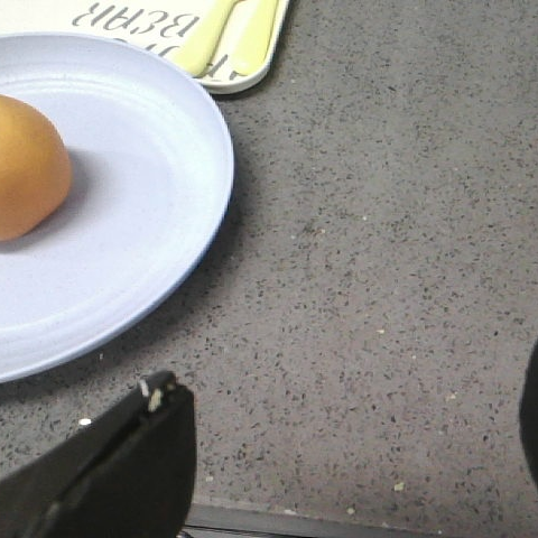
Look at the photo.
If only the right half of the picture were blacked out, would the orange at x=21, y=168 be mostly blacked out too? Answer: No
Which half of a non-mirrored copy of this photo contains the orange at x=21, y=168, right or left? Answer: Left
Which half of the picture would contain the part of the plate at x=123, y=224, left or right, after a flip that keeps the top and bottom edges where they are? Answer: Right
